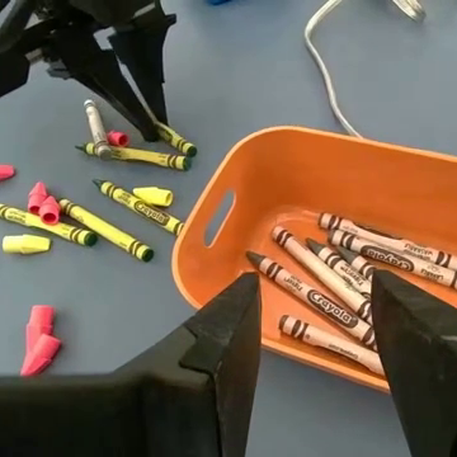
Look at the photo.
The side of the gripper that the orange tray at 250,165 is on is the left.
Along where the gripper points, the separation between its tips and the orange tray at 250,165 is 11.8cm.
